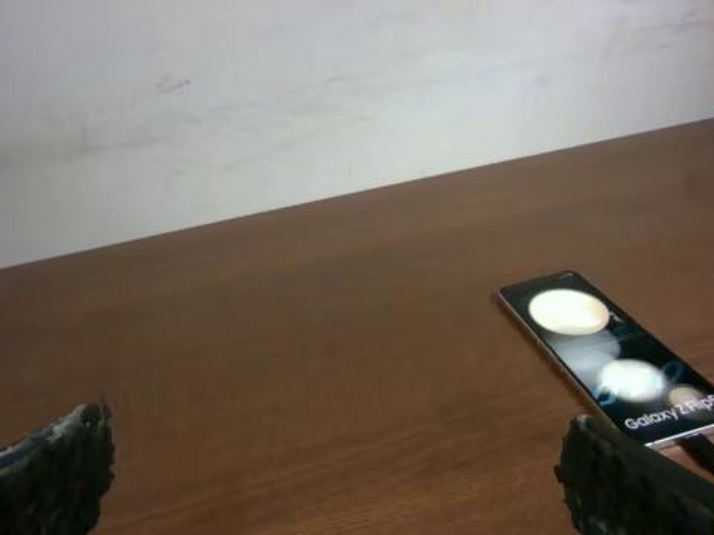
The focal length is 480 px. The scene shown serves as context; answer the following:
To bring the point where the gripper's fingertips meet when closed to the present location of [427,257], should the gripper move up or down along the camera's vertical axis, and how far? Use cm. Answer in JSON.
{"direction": "up", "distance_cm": 4.3}

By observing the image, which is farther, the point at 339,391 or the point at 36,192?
the point at 36,192

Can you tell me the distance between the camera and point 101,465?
0.091m

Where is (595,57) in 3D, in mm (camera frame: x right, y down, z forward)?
(304, -268, 617)

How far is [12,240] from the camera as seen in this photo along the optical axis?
558 mm

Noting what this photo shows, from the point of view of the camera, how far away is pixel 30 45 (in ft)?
1.546

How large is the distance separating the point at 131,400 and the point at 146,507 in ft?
0.325

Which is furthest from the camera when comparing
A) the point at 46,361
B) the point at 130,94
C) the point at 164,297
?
the point at 130,94

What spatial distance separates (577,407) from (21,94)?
0.585 metres

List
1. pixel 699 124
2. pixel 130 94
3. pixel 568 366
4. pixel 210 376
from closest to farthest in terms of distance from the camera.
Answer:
pixel 568 366 < pixel 210 376 < pixel 130 94 < pixel 699 124

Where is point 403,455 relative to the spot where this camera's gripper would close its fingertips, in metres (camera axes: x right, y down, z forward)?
(0.031, 0.078, 0.192)

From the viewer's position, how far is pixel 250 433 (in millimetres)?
315

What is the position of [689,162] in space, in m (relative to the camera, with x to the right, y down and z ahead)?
(0.400, -0.126, 0.585)

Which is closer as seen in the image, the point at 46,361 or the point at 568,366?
the point at 568,366

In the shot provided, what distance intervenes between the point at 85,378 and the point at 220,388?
12.1 cm

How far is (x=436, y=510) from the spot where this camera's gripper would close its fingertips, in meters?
0.192

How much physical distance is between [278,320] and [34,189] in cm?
34.7

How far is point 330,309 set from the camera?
0.422 metres

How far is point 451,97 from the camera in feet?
1.971

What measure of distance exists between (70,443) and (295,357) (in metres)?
0.297

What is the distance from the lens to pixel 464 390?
12.81 inches

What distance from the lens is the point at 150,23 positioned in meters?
0.487

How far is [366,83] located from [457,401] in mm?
399

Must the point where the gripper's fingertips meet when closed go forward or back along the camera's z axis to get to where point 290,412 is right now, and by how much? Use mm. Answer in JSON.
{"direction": "forward", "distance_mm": 232}

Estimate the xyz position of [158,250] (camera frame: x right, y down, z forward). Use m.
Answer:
(-0.235, -0.020, 0.565)

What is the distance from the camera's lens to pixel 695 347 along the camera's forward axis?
33.1 cm
